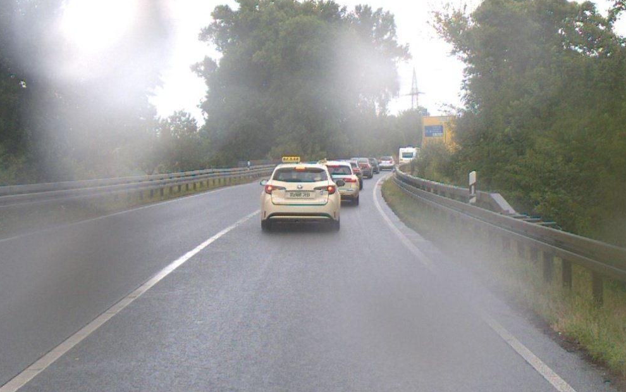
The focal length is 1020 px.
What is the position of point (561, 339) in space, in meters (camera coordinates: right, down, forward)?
(2.16, 1.19, 8.90)

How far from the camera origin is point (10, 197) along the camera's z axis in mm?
25912

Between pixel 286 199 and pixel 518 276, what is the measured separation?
9590 mm

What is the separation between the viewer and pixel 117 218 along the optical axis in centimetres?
2709

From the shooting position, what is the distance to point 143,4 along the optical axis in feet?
151

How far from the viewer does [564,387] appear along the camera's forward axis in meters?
7.05

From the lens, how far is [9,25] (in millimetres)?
30791

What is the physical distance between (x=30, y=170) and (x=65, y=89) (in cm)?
623

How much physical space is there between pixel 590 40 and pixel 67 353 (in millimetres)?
26228

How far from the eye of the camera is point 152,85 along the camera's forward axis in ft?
145

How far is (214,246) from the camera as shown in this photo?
1832 centimetres

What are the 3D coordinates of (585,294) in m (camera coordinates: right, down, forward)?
(3.15, 1.08, 11.77)

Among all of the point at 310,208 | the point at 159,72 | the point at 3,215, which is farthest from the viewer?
the point at 159,72

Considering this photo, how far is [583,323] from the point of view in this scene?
8.86m

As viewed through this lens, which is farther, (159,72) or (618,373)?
(159,72)

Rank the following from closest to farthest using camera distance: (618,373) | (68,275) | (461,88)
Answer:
1. (618,373)
2. (68,275)
3. (461,88)

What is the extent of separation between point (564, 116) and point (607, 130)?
2204 mm

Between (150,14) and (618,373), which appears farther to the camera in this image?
(150,14)

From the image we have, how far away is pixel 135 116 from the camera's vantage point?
4278 centimetres

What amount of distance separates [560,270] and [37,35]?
999 inches

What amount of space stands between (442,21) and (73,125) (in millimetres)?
15264

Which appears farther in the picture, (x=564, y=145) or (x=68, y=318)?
(x=564, y=145)

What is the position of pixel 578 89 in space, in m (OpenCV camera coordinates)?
(5.75, -2.20, 21.96)
